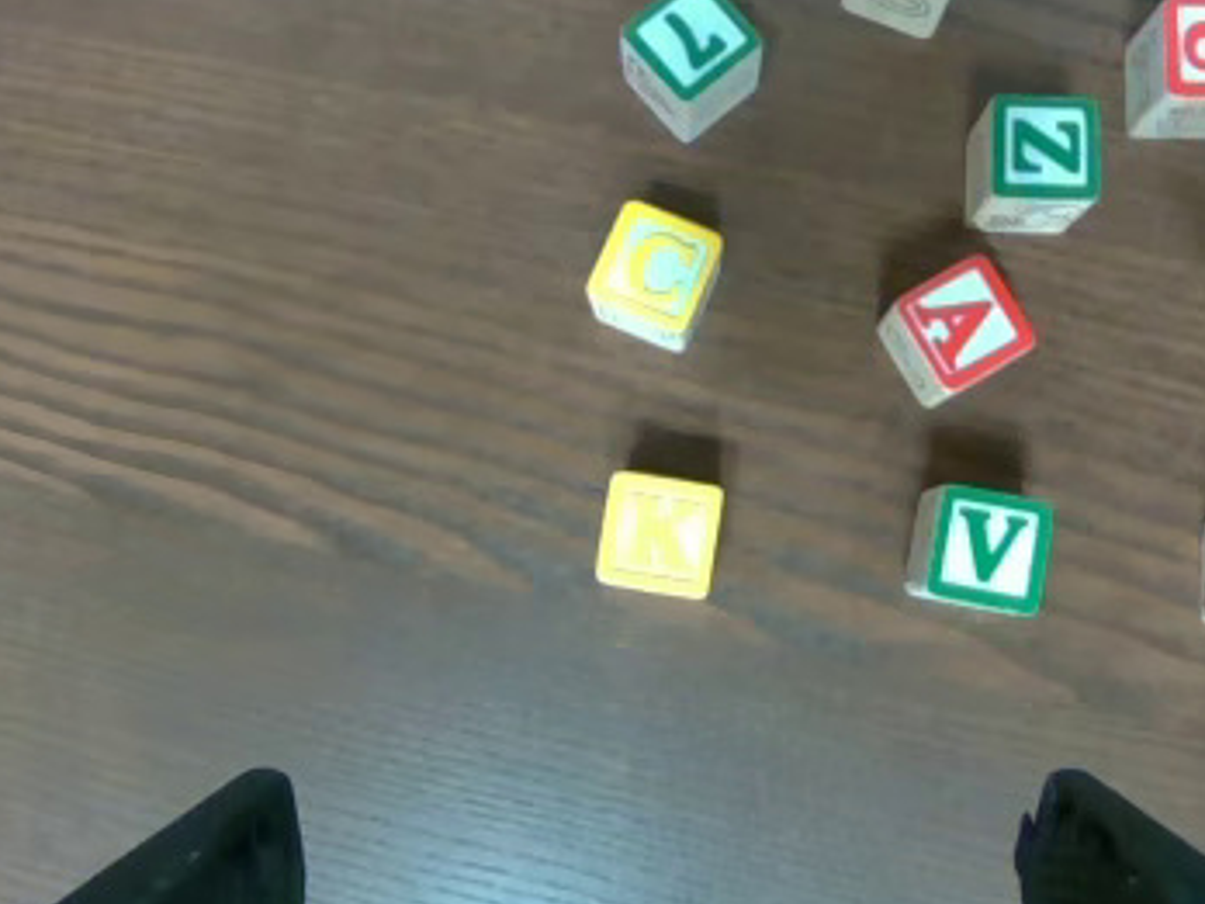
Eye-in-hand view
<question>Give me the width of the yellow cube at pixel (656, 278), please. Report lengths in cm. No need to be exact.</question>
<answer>3 centimeters</answer>
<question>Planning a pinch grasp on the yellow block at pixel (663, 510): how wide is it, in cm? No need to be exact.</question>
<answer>3 centimeters</answer>
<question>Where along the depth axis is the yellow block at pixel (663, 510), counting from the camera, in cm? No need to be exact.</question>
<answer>30 centimeters</answer>
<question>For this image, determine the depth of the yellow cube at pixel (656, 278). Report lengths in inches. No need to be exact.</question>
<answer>12 inches</answer>
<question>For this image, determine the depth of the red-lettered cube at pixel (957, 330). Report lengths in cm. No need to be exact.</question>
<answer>30 centimeters</answer>
